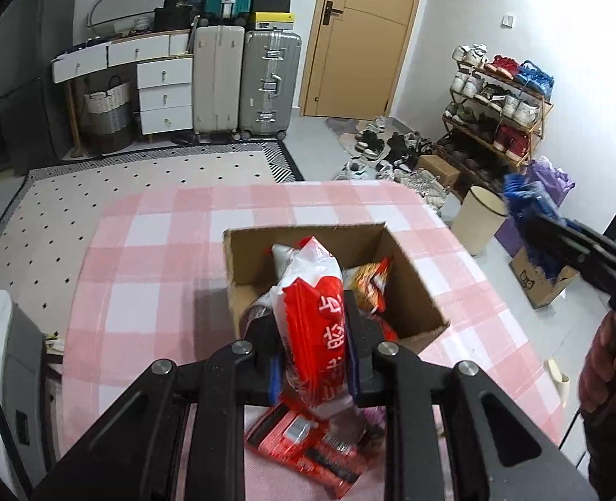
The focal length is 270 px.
Guess how far the surface at <483, 110> is from the lens. Answer in m. Reply in plain English. Close to 1.79 meters.
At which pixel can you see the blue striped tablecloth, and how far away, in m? I can't answer that: there isn't a blue striped tablecloth in the photo.
At which pixel can you see the flat red packet, and how far away, in m? <310, 446>, 0.26 meters
Please compute the straight-line distance between the surface at <318, 77> and the surface at <315, 83>. Answer in m. Reply in plain English. My estimate is 0.08 meters.
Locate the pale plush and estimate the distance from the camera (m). I can't see the pale plush here.
At which pixel can you see a cream bin, and how far away, in m? <478, 216>, 1.39 meters
